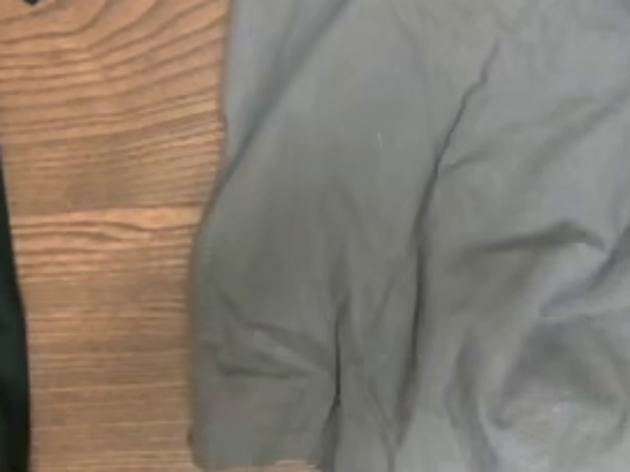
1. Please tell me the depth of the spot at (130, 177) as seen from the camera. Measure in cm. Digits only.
41.8
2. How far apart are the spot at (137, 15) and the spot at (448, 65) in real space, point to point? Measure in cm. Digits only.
16.9
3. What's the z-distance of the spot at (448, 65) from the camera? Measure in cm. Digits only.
39.5
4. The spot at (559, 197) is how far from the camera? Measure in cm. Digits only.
39.4
